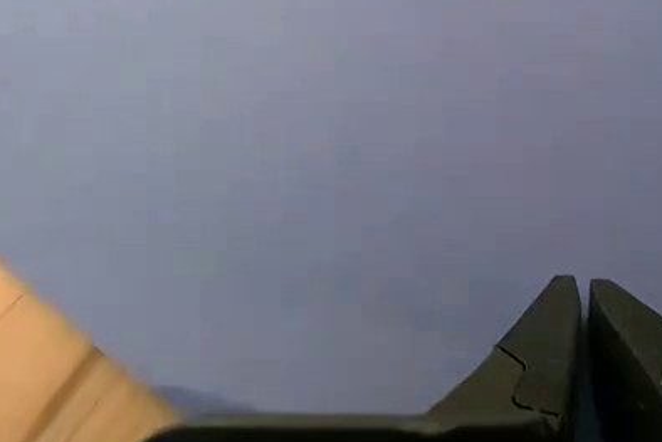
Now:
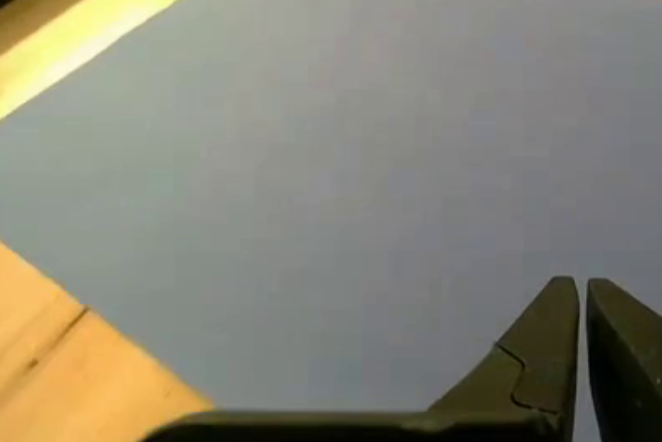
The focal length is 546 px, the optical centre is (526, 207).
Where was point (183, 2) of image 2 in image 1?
out of view
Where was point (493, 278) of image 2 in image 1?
[463, 207]
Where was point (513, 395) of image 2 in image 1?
on the gripper
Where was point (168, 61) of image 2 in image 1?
out of view
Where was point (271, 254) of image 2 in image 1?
[100, 158]
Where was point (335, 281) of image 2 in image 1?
[211, 204]
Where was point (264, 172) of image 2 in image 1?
[94, 31]
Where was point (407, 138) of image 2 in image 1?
[331, 2]
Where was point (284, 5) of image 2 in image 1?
out of view
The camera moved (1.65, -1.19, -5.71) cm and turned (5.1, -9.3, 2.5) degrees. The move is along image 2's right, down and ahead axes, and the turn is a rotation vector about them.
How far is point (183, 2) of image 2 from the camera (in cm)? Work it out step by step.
In image 1: out of view, so can't triangulate
Estimated depth ~ 25.4 cm
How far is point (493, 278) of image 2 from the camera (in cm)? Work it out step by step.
In image 1: (463, 207)
Lens distortion: small
Without the rotation = (463, 207) rotated by (-5.1, 9.3, -2.5) degrees = (553, 257)
Parallax in x = 553 - 493 = 60 px
Pixels from centre = 553 - 526 = 27 px
Depth = (focal length * move right - pixels from centre * move ahead) / parallax = (546 * 1.65 - 27 * (-5.71)) / 60 = (900.9 - (-154.17)) / 60 = 1055.07 / 60 = 17.6 cm
